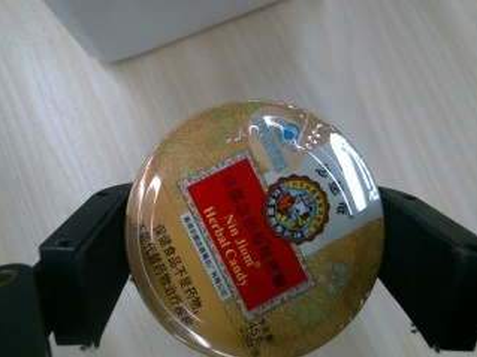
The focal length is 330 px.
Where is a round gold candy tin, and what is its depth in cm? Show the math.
Pixel: (254, 226)
Edges: (126, 228), (383, 228)
Span in pixels = 383 − 126 = 257 px
Real span ≈ 6.5 cm
Distance = focal length × real span / span in pixels = 330 × 6.5 / 257 = 8.3 cm
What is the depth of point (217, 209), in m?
0.080
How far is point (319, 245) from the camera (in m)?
0.080
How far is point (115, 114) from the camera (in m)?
0.189
